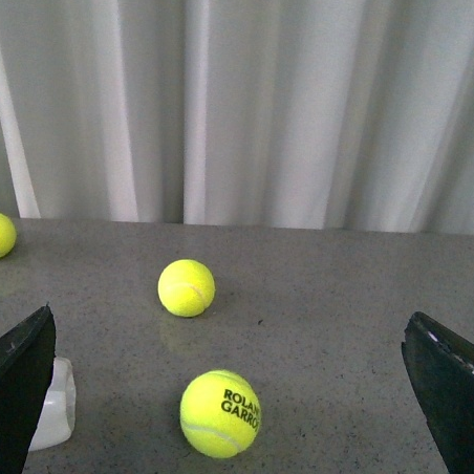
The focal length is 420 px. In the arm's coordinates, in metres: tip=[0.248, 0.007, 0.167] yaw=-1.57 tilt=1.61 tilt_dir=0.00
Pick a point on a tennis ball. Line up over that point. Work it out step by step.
Tennis ball: at (221, 415)
Going straight down, the gripper lands: below the image
Gap right in the image ~ 0.013 m
Gap up in the image ~ 0.142 m
Image right, in the arm's axes = (cos(yaw), sin(yaw)) = (cos(-1.57), sin(-1.57)) = (0.001, -1.000)
Image up, in the arm's axes = (-sin(yaw), cos(yaw)) = (1.000, 0.001)
Move = gap right * image right + gap up * image up = 0.013 * (0.001, -1.000) + 0.142 * (1.000, 0.001) = (0.142, -0.013) m
Goal = tip + move = (0.248, 0.007) + (0.142, -0.013) = (0.390, -0.006) m
Length of the move = sqrt(0.142**2 + (-0.013)**2) = 0.143 m
Already lined up (within 0.02 m)? 0.143 >= 0.02, so no
